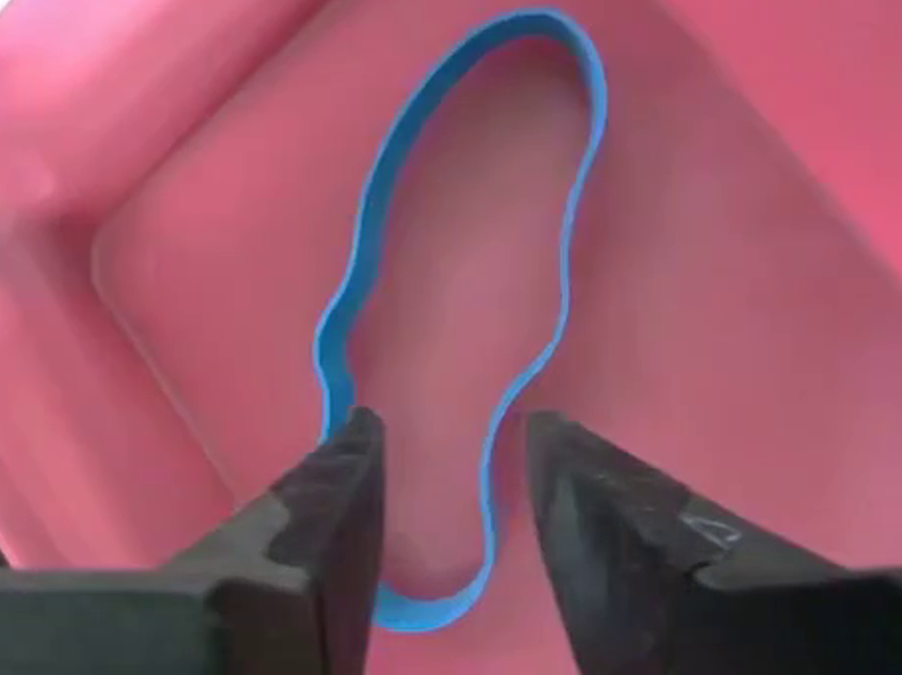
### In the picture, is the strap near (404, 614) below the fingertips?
yes

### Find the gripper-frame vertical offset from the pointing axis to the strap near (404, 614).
71 mm down

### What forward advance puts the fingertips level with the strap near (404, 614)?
approx. 33 mm

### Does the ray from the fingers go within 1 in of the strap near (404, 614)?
no

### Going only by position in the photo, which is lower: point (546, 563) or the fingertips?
point (546, 563)

